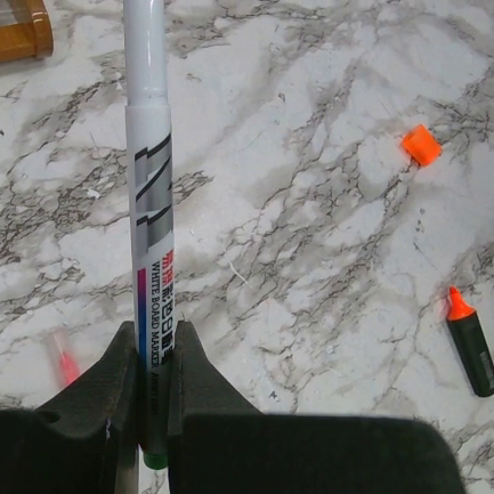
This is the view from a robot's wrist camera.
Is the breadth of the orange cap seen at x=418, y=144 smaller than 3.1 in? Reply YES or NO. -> YES
